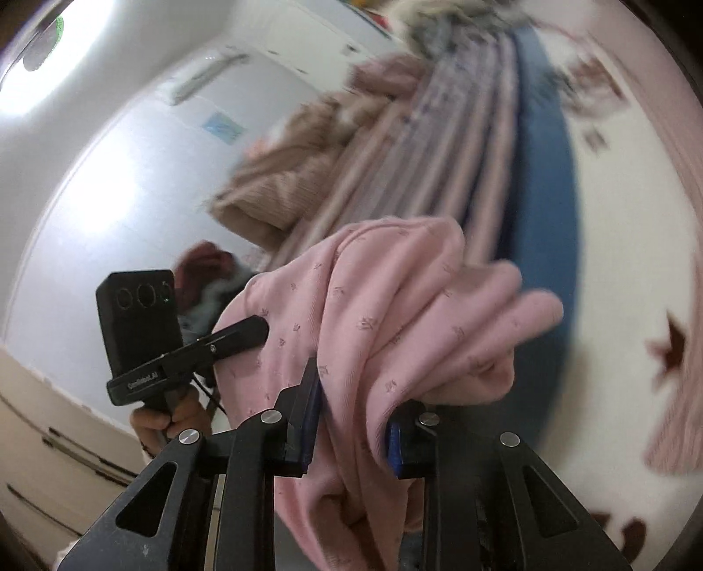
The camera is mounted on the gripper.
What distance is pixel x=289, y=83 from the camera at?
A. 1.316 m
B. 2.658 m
B
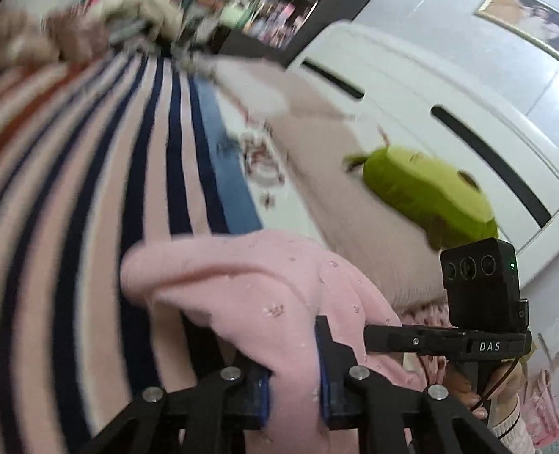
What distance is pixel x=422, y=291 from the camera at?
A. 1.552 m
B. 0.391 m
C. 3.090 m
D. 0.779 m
B
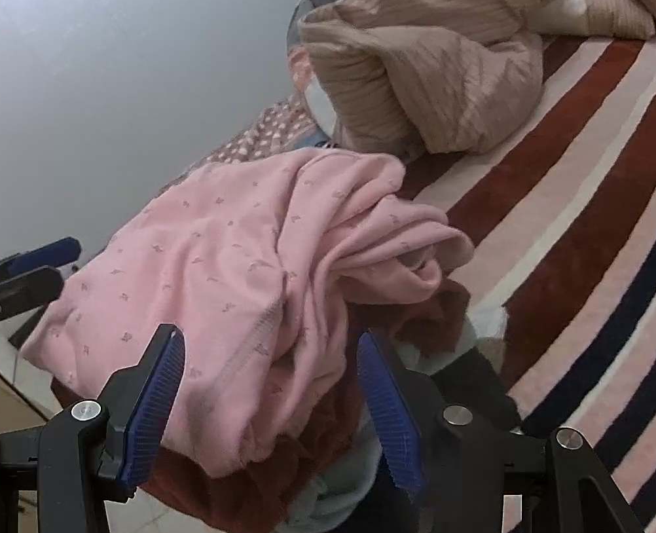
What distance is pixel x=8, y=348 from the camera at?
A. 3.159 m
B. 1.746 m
B
